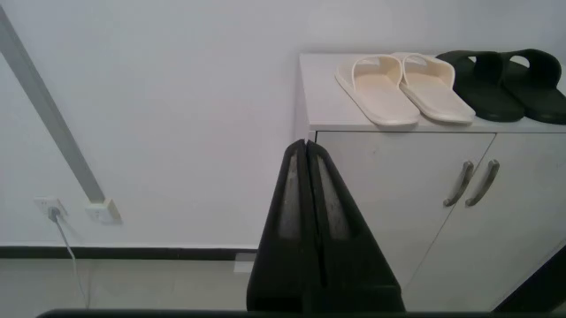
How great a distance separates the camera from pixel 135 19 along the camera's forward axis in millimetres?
511

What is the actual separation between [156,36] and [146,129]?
21.4 cm

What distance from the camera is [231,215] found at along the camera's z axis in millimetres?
844

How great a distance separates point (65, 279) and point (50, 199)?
308mm

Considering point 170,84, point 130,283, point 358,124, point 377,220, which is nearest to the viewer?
point 358,124

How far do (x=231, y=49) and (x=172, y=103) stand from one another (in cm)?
17.8

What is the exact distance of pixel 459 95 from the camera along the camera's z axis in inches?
16.00

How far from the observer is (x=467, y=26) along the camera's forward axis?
1.797 feet

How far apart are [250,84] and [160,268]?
704 millimetres

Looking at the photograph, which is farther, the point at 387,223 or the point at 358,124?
the point at 387,223

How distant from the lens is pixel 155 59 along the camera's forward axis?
0.556 meters

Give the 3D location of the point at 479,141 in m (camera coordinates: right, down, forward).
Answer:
(0.260, -0.026, 0.371)

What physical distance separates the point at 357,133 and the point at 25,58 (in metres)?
0.641

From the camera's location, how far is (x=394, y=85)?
402mm

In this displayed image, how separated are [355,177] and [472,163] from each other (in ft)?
0.535

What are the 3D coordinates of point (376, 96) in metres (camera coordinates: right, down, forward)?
(0.125, -0.086, 0.377)

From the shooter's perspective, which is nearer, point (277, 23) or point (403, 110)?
point (403, 110)

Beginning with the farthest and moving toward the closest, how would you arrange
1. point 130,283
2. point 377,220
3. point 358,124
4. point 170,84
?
point 130,283 > point 170,84 > point 377,220 > point 358,124

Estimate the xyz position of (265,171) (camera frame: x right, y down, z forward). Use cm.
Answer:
(-4.2, 2.5, 73.5)

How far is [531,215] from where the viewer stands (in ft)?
1.537

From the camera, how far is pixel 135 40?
1.747ft

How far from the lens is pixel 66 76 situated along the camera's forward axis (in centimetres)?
57.0

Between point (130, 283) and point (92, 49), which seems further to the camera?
point (130, 283)
